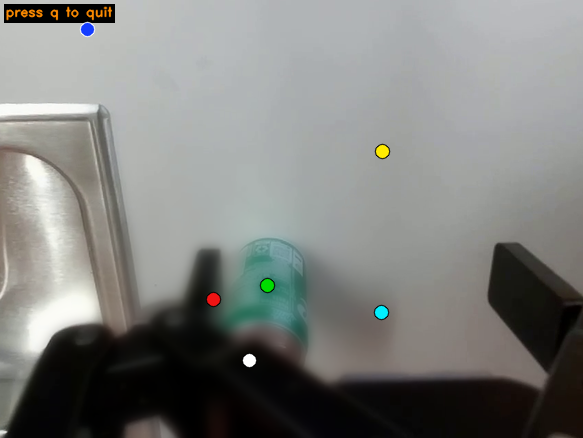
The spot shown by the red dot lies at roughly 13.1 cm from the camera.
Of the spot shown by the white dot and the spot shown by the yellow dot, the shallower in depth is the spot shown by the white dot.
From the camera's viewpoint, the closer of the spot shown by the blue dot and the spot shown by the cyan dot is the spot shown by the blue dot.
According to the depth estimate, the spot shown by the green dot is 33.1 cm from the camera.
